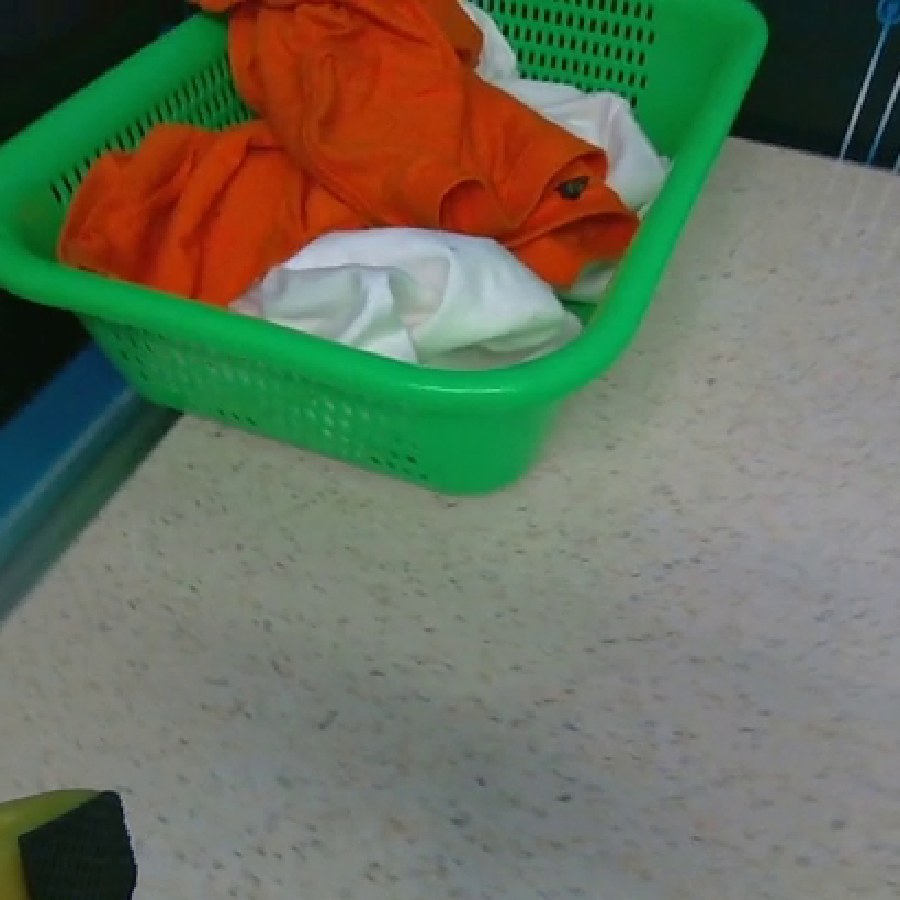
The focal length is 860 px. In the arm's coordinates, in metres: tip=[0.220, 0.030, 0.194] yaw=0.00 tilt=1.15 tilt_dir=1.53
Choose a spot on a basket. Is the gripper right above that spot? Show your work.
Basket: at (446, 429)
Spot straight below the gripper: below the picture
Gap right in the picture ≈ -0.024 m
Gap up in the picture ≈ 0.189 m
Picture right, in the arm's axes = (cos(yaw), sin(yaw)) = (cos(0.00), sin(0.00)) = (1.000, 0.000)
Picture up, in the arm's axes = (-sin(yaw), cos(yaw)) = (0.000, 1.000)
Move = gap right × picture right + gap up × picture up = -0.024 × (1.000, 0.000) + 0.189 × (0.000, 1.000) = (-0.024, 0.189) m
Goal = tip + move = (0.220, 0.030) + (-0.024, 0.189) = (0.196, 0.219) m
Length of the move = √((-0.024)² + 0.189²) = 0.191 m
Lined up (within 0.02 m)? 0.191 ≥ 0.02, so no
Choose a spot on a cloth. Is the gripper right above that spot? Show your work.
Cloth: at (378, 130)
Spot straight below the gripper: below the picture
Gap right in the picture ≈ -0.066 m
Gap up in the picture ≈ 0.345 m
Picture right, in the arm's axes = (cos(yaw), sin(yaw)) = (cos(0.00), sin(0.00)) = (1.000, 0.000)
Picture up, in the arm's axes = (-sin(yaw), cos(yaw)) = (0.000, 1.000)
Move = gap right × picture right + gap up × picture up = -0.066 × (1.000, 0.000) + 0.345 × (0.000, 1.000) = (-0.066, 0.345) m
Goal = tip + move = (0.220, 0.030) + (-0.066, 0.345) = (0.154, 0.375) m
Length of the move = √((-0.066)² + 0.345²) = 0.351 m
Lined up (within 0.02 m)? 0.351 ≥ 0.02, so no
